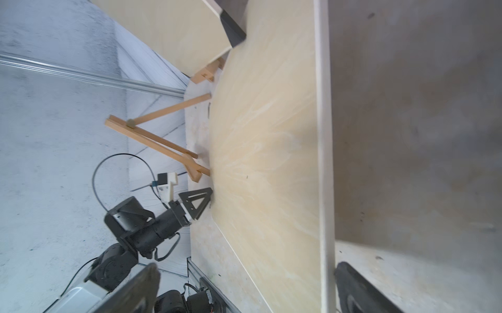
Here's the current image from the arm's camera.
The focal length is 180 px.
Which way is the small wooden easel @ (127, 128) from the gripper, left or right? Left for the small wooden easel @ (127, 128).
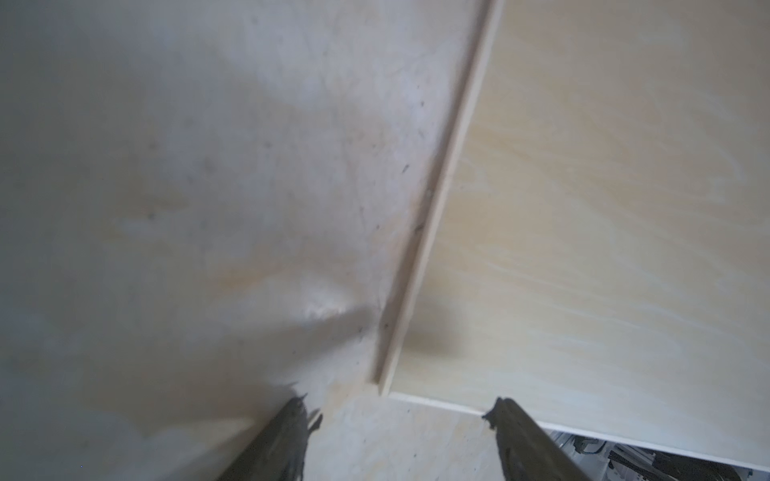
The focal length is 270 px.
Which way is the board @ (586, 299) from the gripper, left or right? Right for the board @ (586, 299).
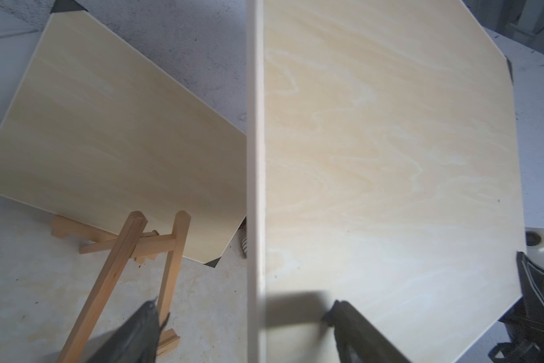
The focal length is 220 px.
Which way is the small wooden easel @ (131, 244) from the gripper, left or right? Left for the small wooden easel @ (131, 244).
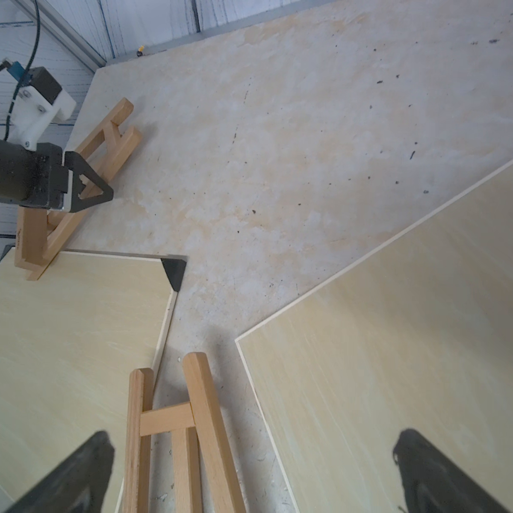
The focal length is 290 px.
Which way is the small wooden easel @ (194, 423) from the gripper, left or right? Left for the small wooden easel @ (194, 423).
